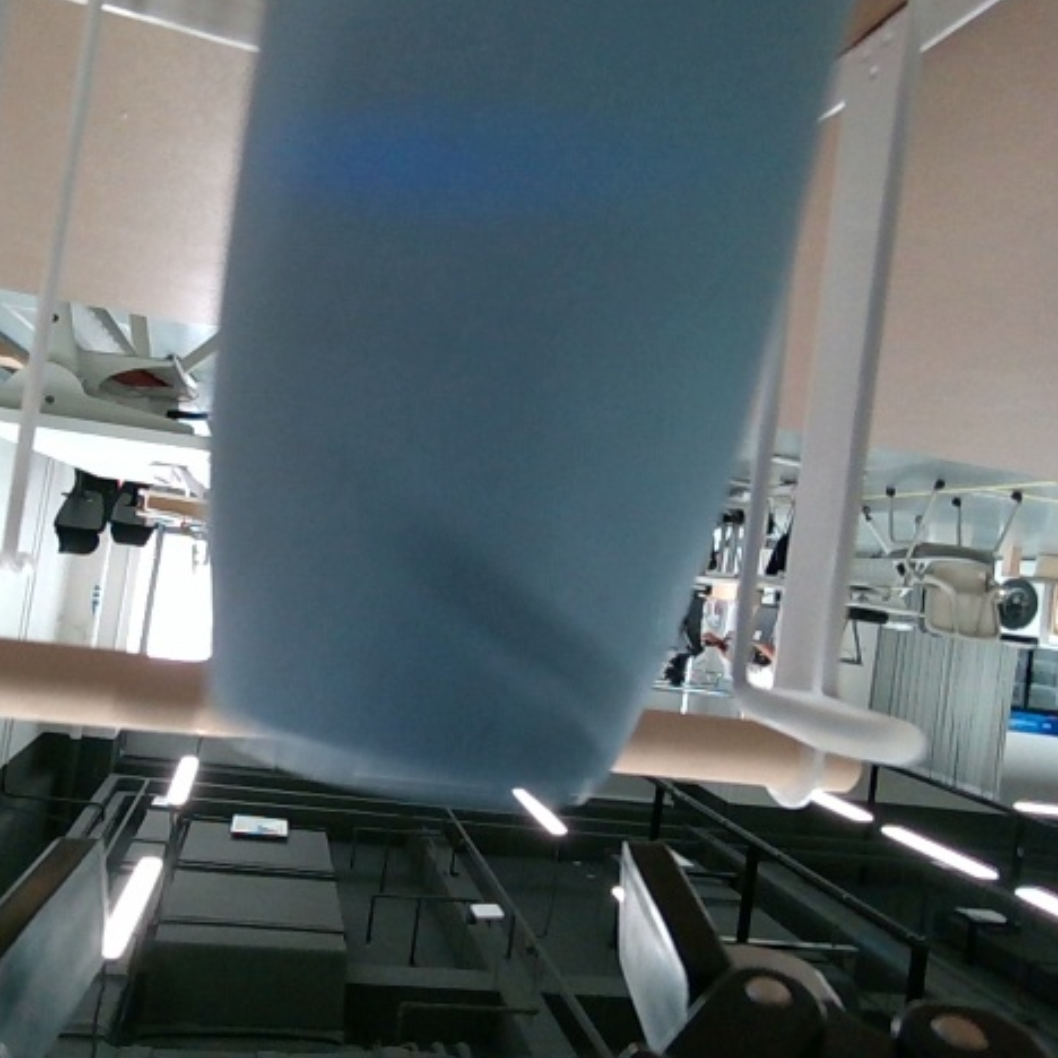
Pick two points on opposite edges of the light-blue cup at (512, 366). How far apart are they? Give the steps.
Actual size ≈ 7.3 cm
Opposite edges: (222, 319), (746, 404)
Size in pixels = √((746 − 222)² + (404 − 319)²) = 531 px
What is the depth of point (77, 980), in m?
0.139
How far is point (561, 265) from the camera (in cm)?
11.1
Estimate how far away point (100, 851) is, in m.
0.150
